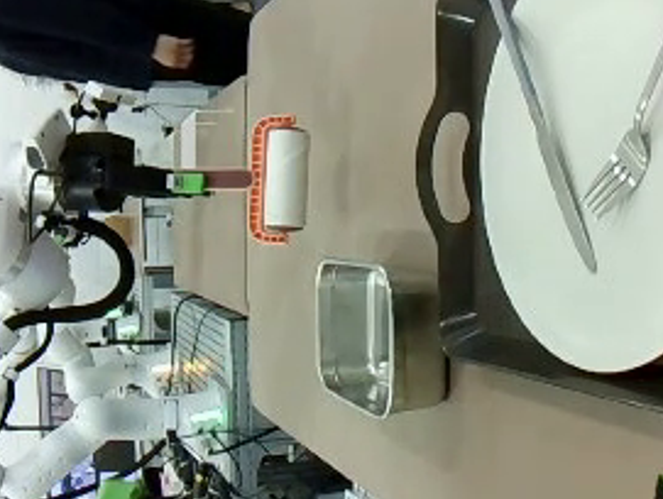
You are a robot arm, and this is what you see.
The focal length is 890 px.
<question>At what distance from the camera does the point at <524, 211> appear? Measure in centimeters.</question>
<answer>57.3 cm</answer>
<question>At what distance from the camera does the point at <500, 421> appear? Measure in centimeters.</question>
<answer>64.1 cm</answer>
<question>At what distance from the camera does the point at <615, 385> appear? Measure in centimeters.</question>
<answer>48.3 cm</answer>
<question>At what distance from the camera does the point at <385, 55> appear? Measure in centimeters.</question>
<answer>84.2 cm</answer>
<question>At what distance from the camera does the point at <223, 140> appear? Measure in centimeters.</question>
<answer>226.9 cm</answer>
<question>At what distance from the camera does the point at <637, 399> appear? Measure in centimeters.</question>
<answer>45.5 cm</answer>
